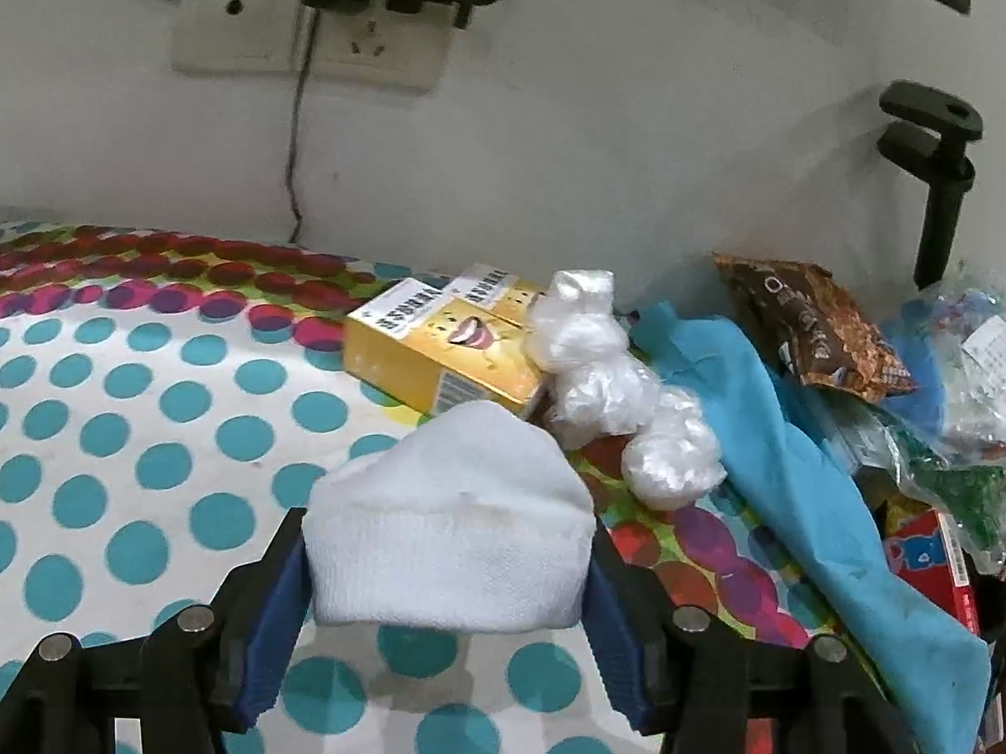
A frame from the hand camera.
Who is nearer to the camera, the wall socket at (248,24) or the dotted cloth at (79,445)? Answer: The dotted cloth
Find the depth of the blue cloth at (739,412). [inches] Round it. Don't use digits. Answer: Nine inches
What is the length of the yellow carton at (423,345) at its widest or tallest, whichever is longer (inches)? Round it. Don't use digits. Answer: Three inches
